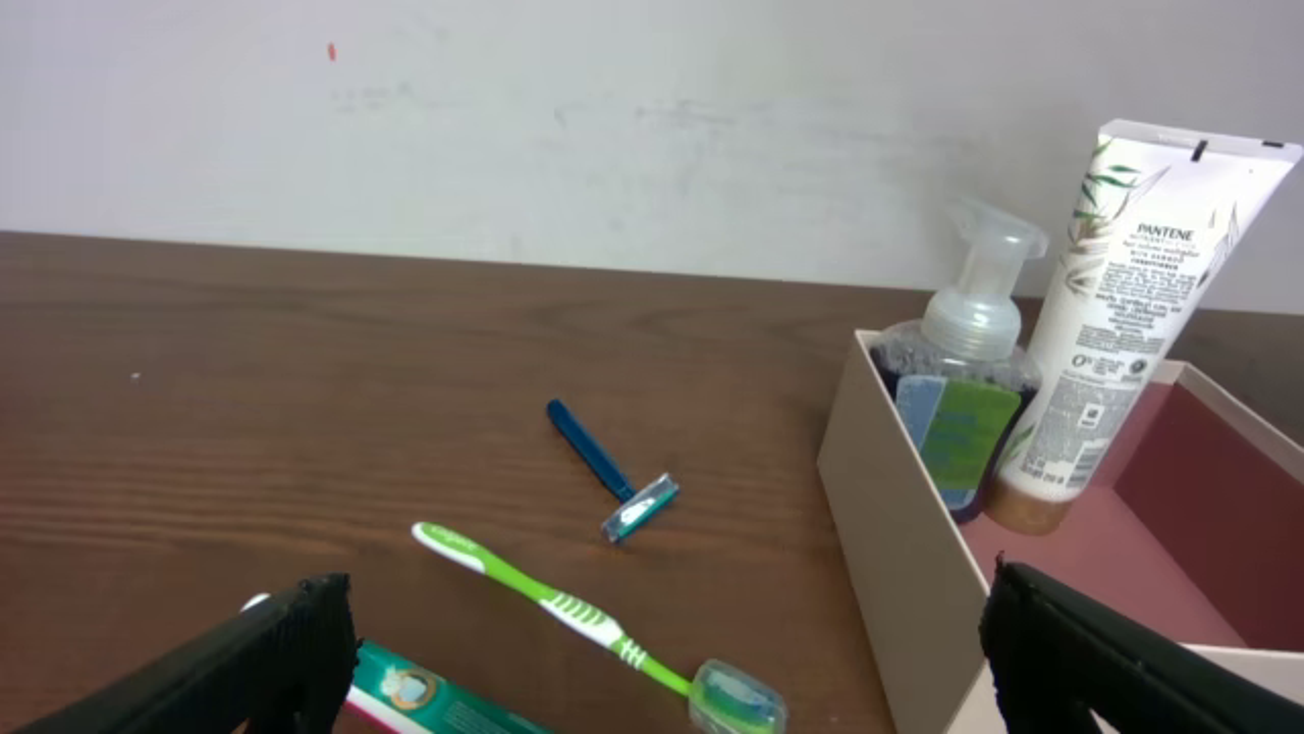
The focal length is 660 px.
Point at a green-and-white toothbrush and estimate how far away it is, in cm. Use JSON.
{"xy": [736, 704], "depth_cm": 24.0}
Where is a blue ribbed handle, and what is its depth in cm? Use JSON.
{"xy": [585, 445], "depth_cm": 37.7}
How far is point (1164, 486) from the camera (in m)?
0.366
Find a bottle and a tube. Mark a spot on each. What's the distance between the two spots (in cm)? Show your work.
Bottle: at (962, 378), depth ≈ 30.6 cm
Tube: at (1178, 184), depth ≈ 27.7 cm
Difference across the image ≈ 11.4 cm
Depth difference = 30.6 − 27.7 = 2.9 cm
Straight-line distance = √(difference across the image² + depth difference²) = √(11.4² + 2.9²) = 11.8 cm
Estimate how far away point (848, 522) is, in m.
0.333
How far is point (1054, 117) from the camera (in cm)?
57.0
